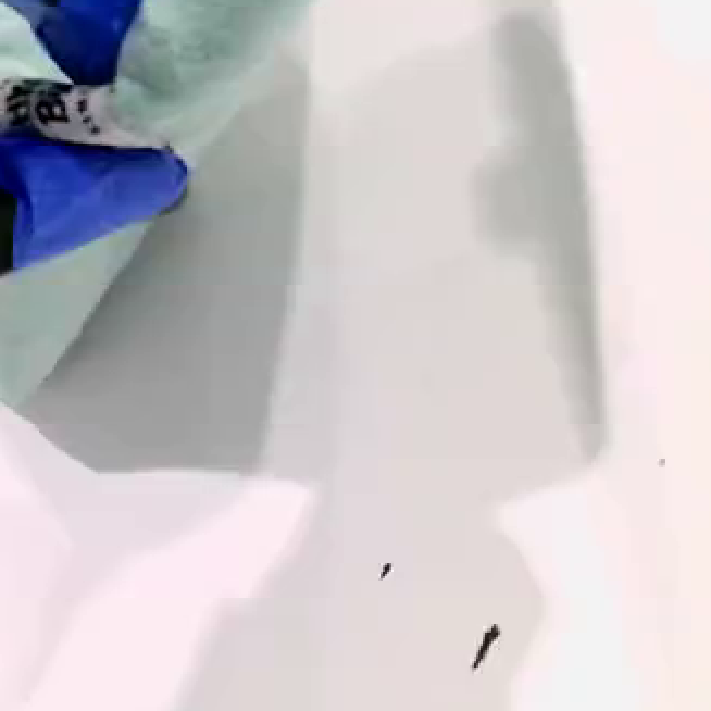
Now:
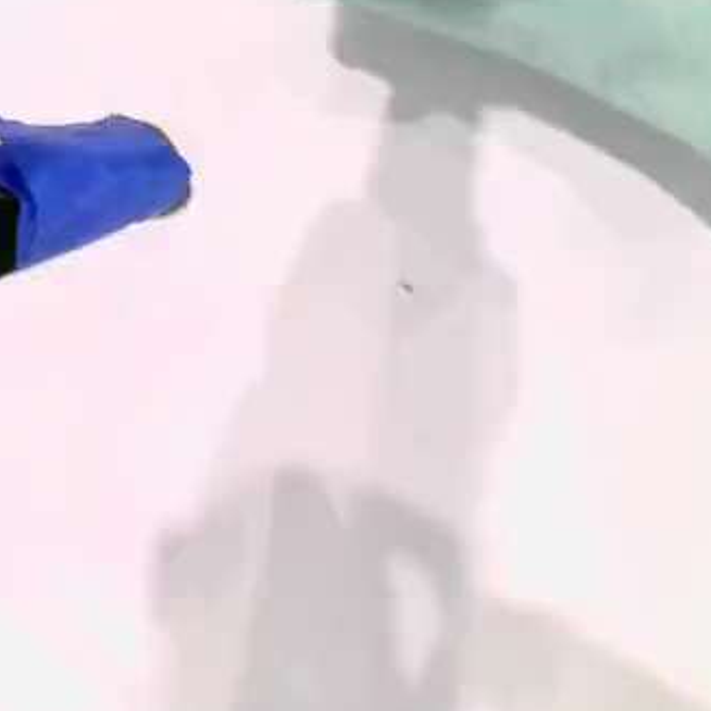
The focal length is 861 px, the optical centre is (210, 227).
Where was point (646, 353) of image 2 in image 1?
out of view
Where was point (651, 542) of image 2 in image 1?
out of view
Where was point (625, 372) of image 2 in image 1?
out of view
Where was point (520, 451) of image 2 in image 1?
out of view
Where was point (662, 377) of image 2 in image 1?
out of view
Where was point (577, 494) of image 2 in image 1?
out of view
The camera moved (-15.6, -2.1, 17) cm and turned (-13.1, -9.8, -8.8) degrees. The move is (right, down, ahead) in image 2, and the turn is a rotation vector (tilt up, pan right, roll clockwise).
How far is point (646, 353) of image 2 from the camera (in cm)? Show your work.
In image 1: out of view, so can't triangulate
Estimated depth ≈ 11.0 cm
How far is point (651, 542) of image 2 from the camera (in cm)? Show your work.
In image 1: out of view, so can't triangulate
Estimated depth ≈ 10.6 cm
